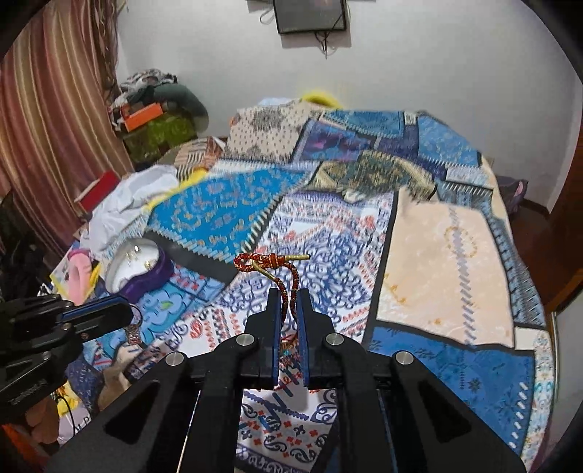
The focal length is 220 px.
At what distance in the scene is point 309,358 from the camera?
71mm

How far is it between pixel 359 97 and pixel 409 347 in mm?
1412

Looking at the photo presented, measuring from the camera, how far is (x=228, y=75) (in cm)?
122.0

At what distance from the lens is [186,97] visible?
4.150 feet

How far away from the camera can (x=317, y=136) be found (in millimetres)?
570

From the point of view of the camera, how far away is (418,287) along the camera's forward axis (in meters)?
0.185

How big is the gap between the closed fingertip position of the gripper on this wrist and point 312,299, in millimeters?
56

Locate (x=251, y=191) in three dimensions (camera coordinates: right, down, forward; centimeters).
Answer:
(-5.6, -8.4, 37.6)

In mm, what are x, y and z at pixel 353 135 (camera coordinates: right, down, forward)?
(196, -295, 562)

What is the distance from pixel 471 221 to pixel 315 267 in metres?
0.258

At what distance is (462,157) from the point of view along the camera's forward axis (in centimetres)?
43.9

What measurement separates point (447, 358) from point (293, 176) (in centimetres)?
39.0

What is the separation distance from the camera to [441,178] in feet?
1.331

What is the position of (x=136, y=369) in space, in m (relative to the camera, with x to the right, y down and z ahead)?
(-0.126, 0.110, 0.138)

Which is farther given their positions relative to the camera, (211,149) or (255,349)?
(211,149)

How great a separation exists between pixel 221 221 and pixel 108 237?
0.581 meters

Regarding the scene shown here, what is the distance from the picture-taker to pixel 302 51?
0.987 metres

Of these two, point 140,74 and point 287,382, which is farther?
point 140,74

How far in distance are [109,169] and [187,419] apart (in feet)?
6.420

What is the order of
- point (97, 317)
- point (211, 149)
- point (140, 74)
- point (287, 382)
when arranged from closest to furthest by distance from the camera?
point (97, 317), point (287, 382), point (211, 149), point (140, 74)

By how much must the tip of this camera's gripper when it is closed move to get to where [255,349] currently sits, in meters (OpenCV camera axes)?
(-0.011, 0.003, -0.054)

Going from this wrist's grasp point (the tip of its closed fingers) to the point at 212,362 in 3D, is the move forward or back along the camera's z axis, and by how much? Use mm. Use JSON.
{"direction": "back", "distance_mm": 64}

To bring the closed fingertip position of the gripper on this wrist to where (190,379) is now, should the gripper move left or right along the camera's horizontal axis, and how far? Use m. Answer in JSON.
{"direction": "left", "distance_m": 0.033}

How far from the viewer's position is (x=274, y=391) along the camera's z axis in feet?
0.423

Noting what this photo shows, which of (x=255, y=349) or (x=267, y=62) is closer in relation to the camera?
(x=255, y=349)

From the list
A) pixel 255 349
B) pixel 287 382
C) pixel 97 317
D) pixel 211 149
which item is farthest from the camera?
pixel 211 149

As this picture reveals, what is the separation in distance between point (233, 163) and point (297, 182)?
26.0 centimetres
